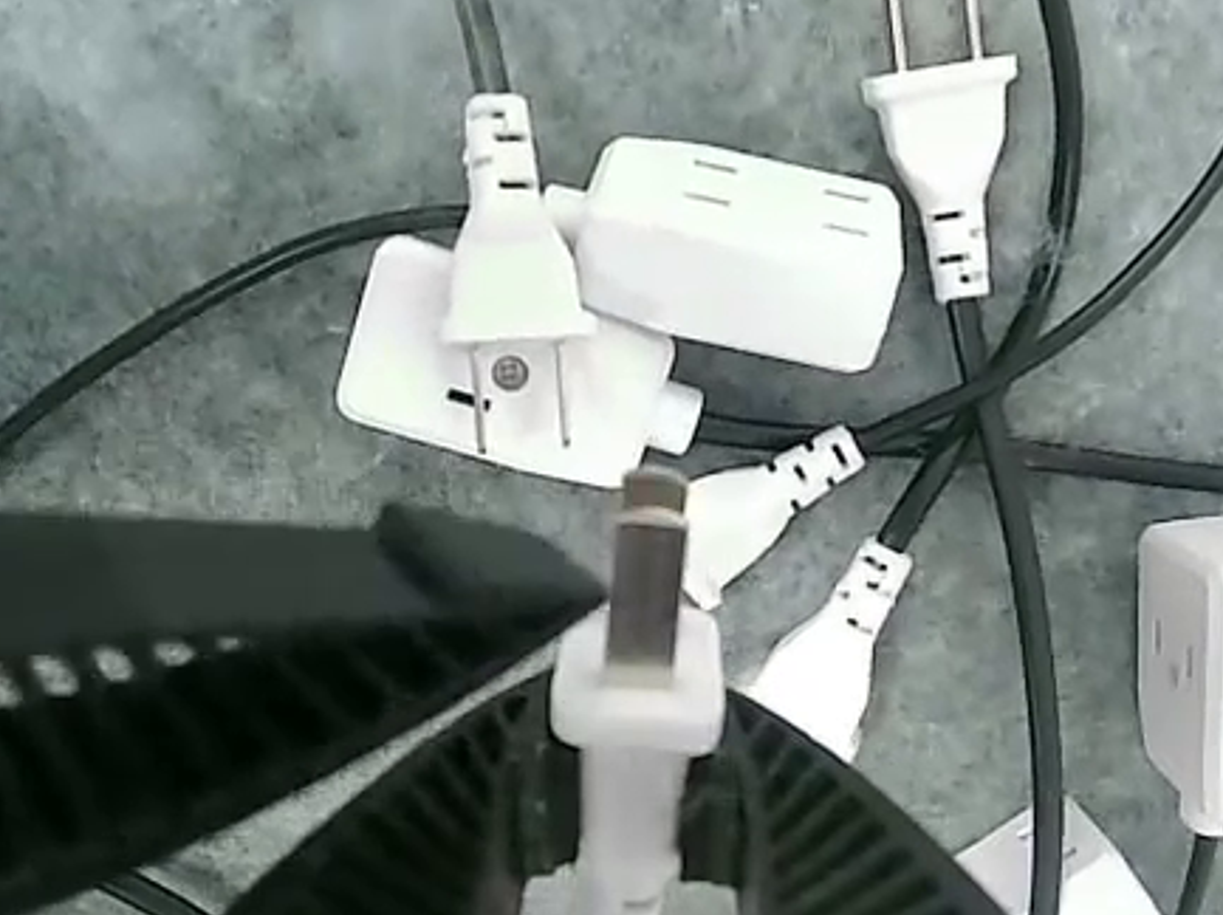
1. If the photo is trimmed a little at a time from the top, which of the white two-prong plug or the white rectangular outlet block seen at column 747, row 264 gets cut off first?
the white rectangular outlet block
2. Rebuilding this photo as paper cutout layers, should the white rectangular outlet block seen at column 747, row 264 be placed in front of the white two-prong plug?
no
